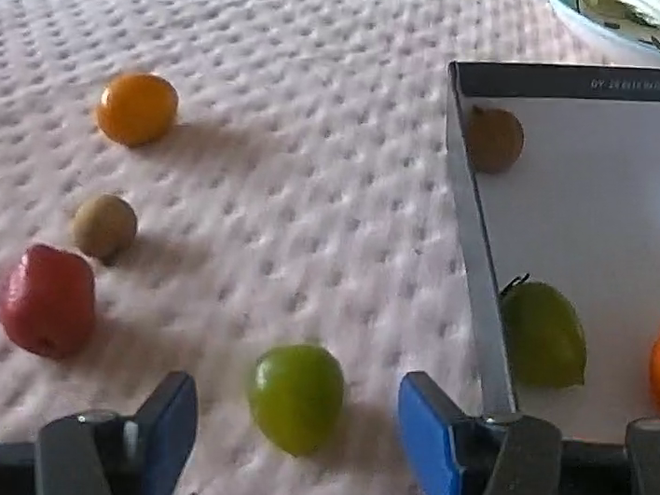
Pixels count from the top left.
Q: If someone meant to list the green fruit at [294, 383] and the red fruit at [45, 295] from left to right but mistakenly went right to left, which would they name first, the green fruit at [294, 383] or the red fruit at [45, 295]?
A: The green fruit
Q: Treating the picture as a map oriented with south at the top, which is further south: the green fruit at [294, 383] or the red fruit at [45, 295]?
A: The red fruit
Q: Listing the red fruit at [45, 295] and the green fruit at [294, 383] by position from left to right, someone accidentally reversed the order. Which ended up last, the green fruit at [294, 383] or the red fruit at [45, 295]?
A: The red fruit
